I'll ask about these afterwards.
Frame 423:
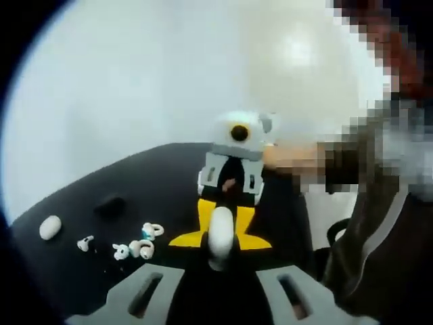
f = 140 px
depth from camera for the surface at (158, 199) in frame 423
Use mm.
225 mm, roughly.
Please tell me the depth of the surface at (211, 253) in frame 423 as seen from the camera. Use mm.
Roughly 95 mm.
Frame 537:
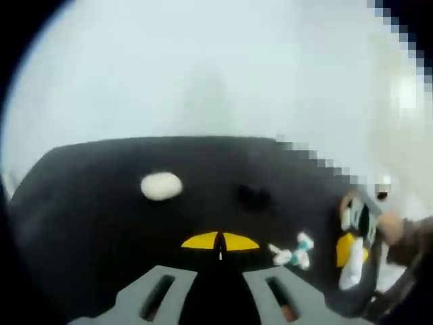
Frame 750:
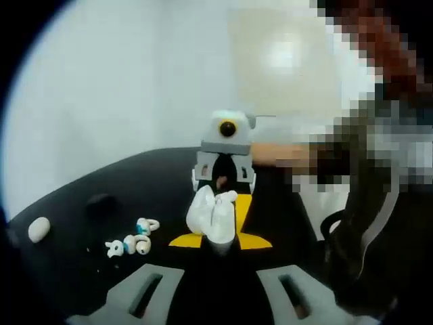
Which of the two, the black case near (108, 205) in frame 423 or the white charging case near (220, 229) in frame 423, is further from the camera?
Farther: the black case
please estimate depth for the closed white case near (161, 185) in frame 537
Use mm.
It's roughly 187 mm from the lens.
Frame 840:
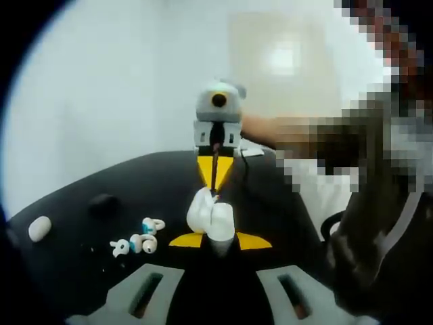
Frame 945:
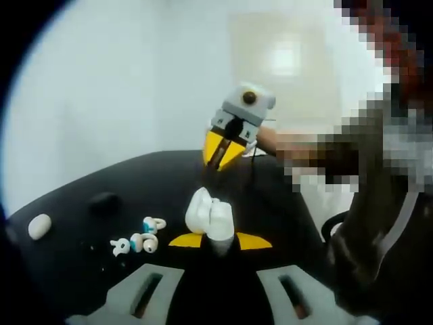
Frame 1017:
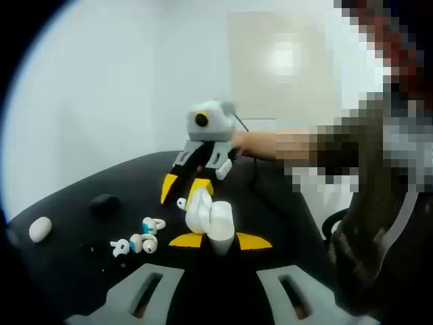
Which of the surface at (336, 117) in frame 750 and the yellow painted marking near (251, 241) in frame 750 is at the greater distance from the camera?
The more distant is the surface at (336, 117) in frame 750.
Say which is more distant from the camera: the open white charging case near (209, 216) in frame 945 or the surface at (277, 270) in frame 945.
The open white charging case near (209, 216) in frame 945 lies farther out.
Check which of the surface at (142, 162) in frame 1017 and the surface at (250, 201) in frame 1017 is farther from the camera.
The more distant is the surface at (142, 162) in frame 1017.
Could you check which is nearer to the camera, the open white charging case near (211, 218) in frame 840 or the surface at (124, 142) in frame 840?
Going with the open white charging case near (211, 218) in frame 840.
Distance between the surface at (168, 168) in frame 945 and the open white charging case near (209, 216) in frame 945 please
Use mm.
Around 327 mm, point to point.
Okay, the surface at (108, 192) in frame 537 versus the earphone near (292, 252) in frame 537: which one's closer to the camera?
The earphone near (292, 252) in frame 537 is in front.
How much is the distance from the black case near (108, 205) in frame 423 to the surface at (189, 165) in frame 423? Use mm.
Roughly 246 mm in a straight line.
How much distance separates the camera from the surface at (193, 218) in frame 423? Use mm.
179 mm.
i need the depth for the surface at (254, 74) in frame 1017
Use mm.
It's 566 mm away.
